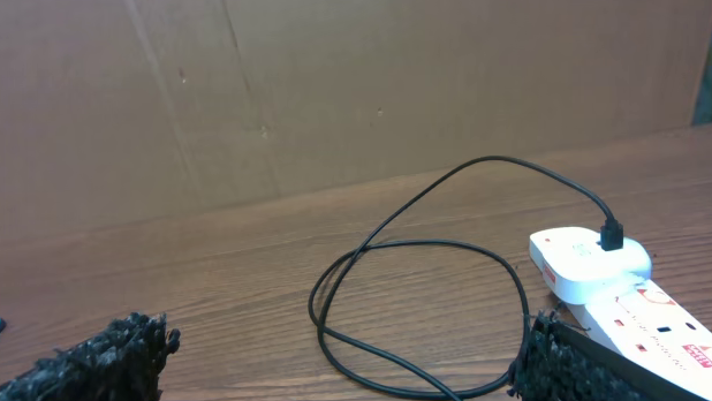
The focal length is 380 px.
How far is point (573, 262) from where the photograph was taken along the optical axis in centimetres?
29.1

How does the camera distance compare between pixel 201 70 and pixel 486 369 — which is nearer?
pixel 486 369

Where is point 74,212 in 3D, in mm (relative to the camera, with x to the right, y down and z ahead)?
(-532, 23, 688)

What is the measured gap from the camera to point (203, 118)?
1.972ft

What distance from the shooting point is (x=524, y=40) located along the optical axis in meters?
0.537

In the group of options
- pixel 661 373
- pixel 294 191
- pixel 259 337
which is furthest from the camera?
pixel 294 191

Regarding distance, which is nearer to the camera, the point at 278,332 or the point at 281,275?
the point at 278,332

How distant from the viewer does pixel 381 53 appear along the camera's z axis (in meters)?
0.551

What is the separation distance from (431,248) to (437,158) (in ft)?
0.743

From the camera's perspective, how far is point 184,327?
1.300 feet

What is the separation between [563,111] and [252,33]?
0.486 m

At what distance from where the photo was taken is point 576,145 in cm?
60.0

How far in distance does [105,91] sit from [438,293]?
593 mm

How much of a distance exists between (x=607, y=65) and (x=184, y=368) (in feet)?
2.191

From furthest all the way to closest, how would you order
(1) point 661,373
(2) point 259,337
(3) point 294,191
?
(3) point 294,191
(2) point 259,337
(1) point 661,373

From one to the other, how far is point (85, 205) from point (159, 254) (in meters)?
0.250

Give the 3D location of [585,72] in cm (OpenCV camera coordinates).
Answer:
(33.9, -19.0, 55.4)

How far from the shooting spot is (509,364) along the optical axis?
285 mm

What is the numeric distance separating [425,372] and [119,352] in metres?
0.256

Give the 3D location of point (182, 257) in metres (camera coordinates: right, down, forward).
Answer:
(-0.251, 0.083, 0.535)

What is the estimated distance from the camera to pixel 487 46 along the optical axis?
1.778 feet

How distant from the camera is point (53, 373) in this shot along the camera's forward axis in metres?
0.061

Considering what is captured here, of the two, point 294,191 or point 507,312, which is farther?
point 294,191
